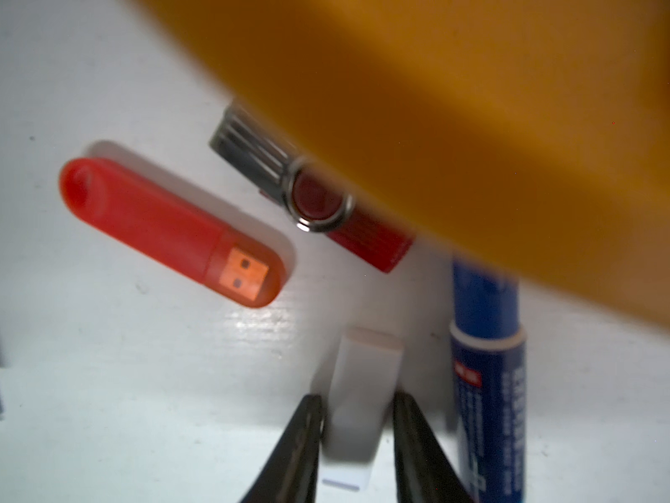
Q: Give me the depth of the red capped drive located at column 163, row 231. I need it in m. Round it.
A: About 0.08 meters.
Q: is the camera less than 0.03 meters away from the blue marker located at column 486, row 370
A: No.
Q: Tell me the distance from the viewpoint to the spot at pixel column 212, row 194. I need it in m. Round it.
A: About 0.08 meters.
